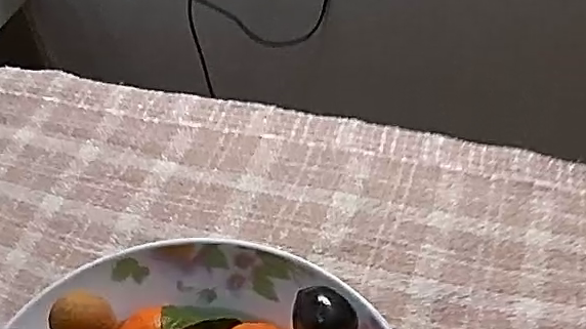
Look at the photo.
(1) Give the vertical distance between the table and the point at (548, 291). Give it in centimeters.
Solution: Roughly 0.0 centimeters
